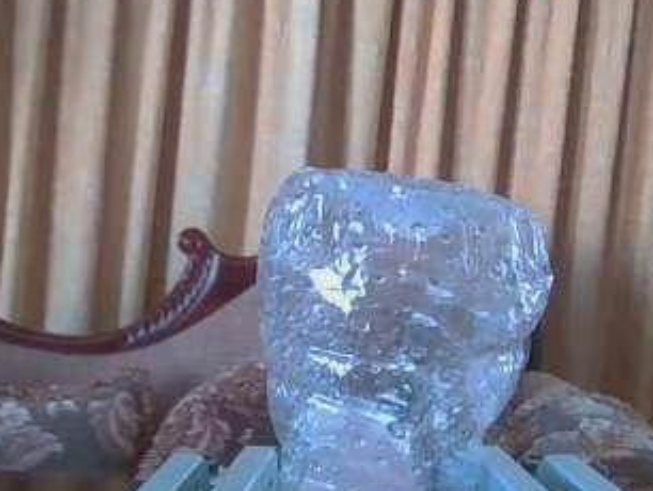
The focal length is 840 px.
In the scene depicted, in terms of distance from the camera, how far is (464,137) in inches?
98.12

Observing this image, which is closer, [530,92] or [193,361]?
[193,361]

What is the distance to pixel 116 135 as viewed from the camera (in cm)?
236.7

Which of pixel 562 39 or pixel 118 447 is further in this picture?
pixel 562 39

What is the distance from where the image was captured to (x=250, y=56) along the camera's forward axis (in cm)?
237.8

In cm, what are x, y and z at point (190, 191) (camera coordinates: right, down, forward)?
(-38.5, -15.5, 238.1)

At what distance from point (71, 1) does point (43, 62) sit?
0.191 m

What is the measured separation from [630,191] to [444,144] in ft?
1.937

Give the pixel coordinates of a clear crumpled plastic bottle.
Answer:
(402,331)

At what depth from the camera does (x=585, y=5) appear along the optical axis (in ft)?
8.194

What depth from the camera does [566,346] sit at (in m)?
2.519

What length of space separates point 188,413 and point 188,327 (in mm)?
307

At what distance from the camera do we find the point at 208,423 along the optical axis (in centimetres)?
158.0

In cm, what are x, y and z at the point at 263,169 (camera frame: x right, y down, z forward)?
(-17.8, -21.5, 237.9)

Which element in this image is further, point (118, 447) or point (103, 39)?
point (103, 39)

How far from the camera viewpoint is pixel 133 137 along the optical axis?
7.773 feet

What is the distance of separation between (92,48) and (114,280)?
2.167 ft

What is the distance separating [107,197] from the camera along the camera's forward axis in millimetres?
2372
